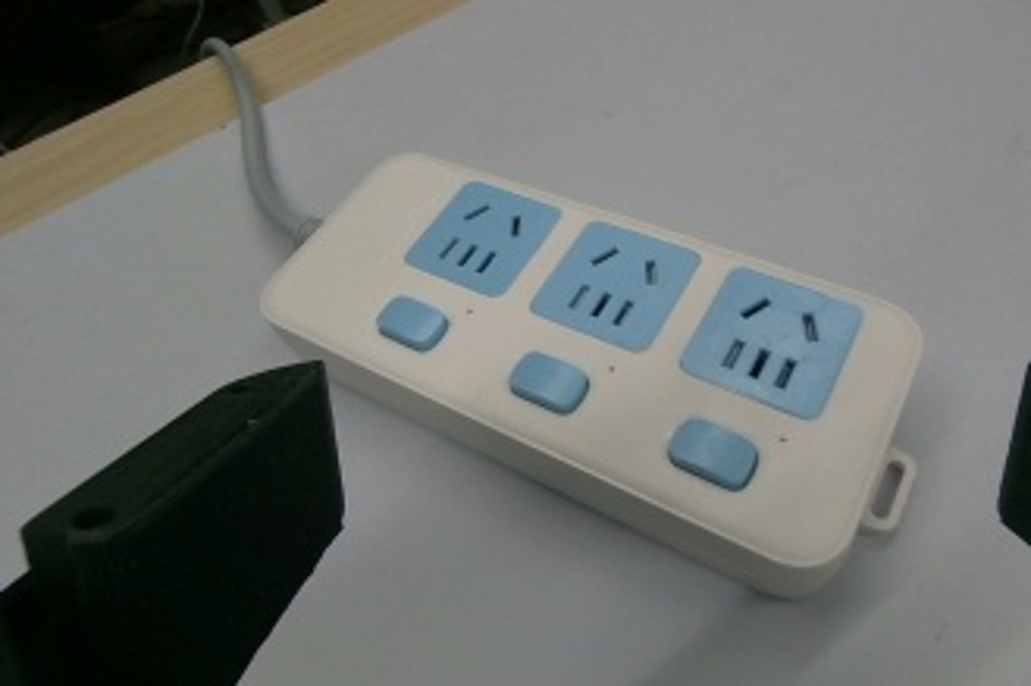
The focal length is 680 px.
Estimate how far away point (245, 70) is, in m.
0.323
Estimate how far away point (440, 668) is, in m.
0.158
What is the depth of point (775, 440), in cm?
14.6
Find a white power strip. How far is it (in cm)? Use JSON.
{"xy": [600, 368], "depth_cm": 16.0}
